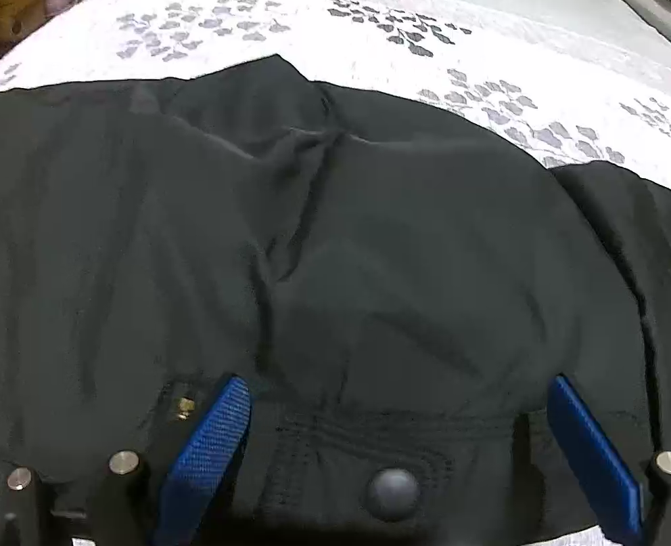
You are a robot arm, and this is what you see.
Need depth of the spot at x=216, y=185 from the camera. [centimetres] The distance between the lens and the spot at x=216, y=185 is 18.0 cm.
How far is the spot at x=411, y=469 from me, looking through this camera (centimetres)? Relative to the camera, the spot at x=411, y=469 sits at a depth of 12.3 cm.
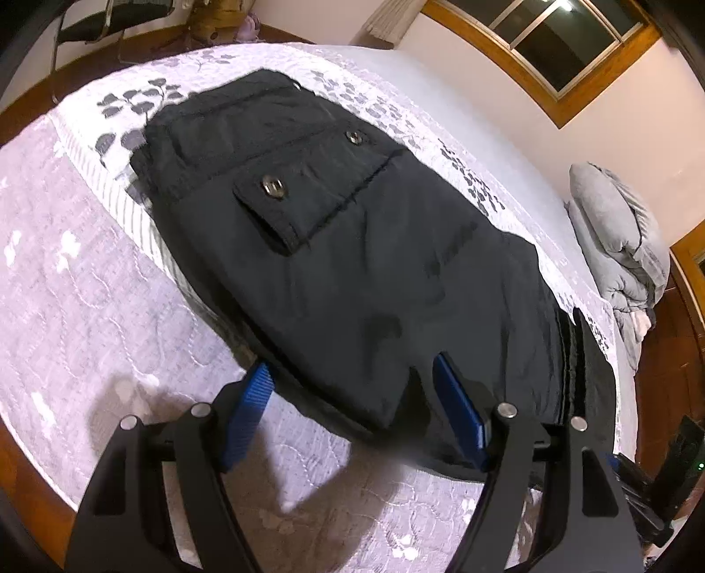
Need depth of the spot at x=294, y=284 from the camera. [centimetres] The distance between the lens and the spot at x=294, y=284 is 10.4 cm.
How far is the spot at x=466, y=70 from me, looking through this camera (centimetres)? Relative to the camera, the spot at x=466, y=70 sits at a depth of 129.1 cm.
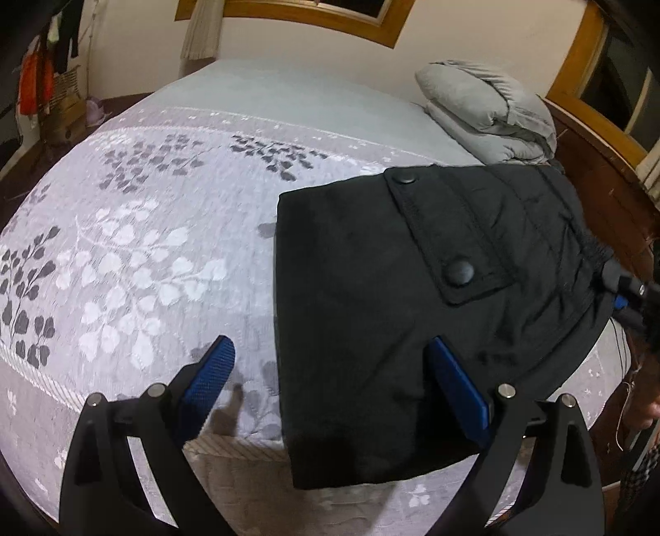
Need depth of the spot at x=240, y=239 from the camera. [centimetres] The distance between the lens and the spot at x=240, y=239 is 25.0 cm.
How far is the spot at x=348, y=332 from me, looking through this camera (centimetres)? Relative to the camera, the spot at x=348, y=332 sits at a depth of 13.3 cm.
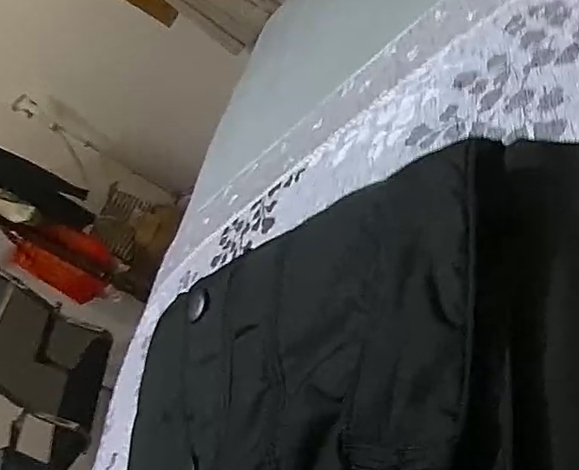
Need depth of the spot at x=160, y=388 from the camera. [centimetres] The distance between the lens and the spot at x=160, y=388 is 29.7 cm.
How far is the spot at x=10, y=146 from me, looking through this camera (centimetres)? Relative to the camera, the spot at x=10, y=146 sits at a depth of 252.4 cm.
